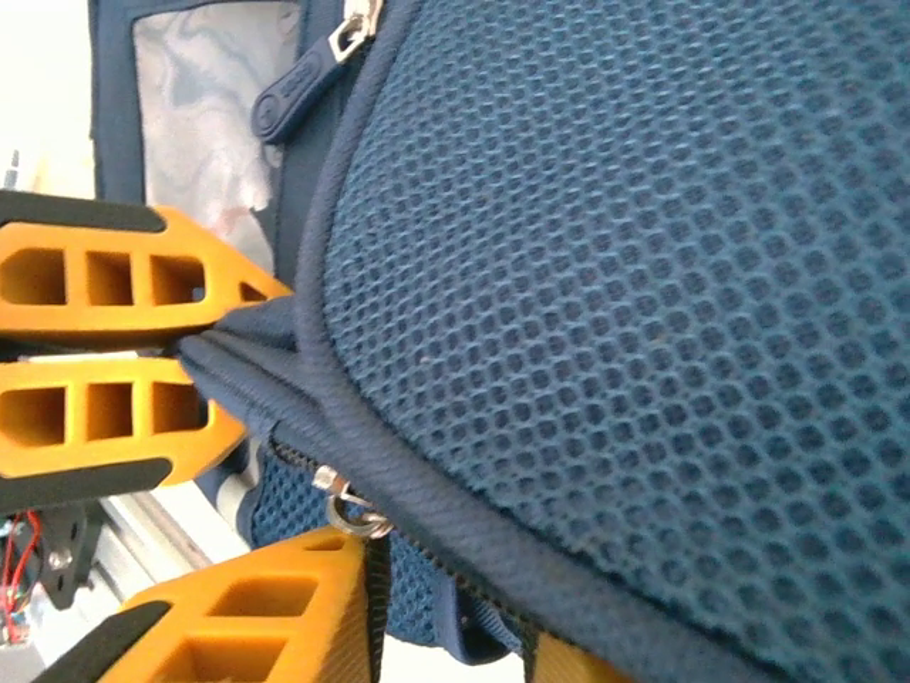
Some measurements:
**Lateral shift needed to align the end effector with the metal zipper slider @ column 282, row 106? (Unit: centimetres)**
Left 5.0 cm.

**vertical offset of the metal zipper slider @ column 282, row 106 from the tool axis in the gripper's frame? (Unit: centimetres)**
Up 6.4 cm.

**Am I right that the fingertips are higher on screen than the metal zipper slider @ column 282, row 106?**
No.

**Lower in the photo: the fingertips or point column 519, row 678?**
Point column 519, row 678.

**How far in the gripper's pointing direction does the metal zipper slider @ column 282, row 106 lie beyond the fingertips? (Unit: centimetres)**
9.7 cm.

